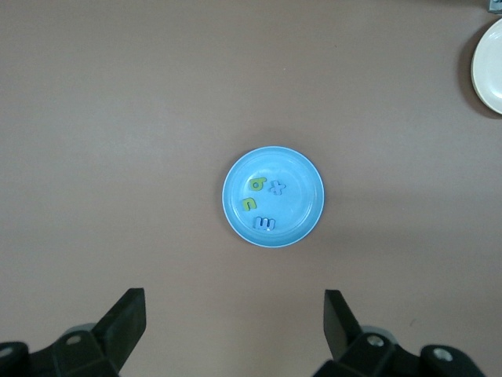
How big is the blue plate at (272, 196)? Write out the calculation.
True size ≈ 19.9 cm
Edges: (272, 146), (272, 247)
Size in the image = 247 - 146 = 101 px
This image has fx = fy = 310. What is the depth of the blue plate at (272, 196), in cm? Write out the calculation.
Depth = focal length · true size / size in the image = 310 · 19.9 / 101 = 61.1 cm
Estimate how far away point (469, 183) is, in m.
0.634
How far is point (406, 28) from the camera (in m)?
0.601
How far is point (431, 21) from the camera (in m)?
0.602
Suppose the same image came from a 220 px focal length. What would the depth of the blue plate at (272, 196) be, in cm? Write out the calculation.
Depth = focal length · true size / size in the image = 220 · 19.9 / 101 = 43.3 cm
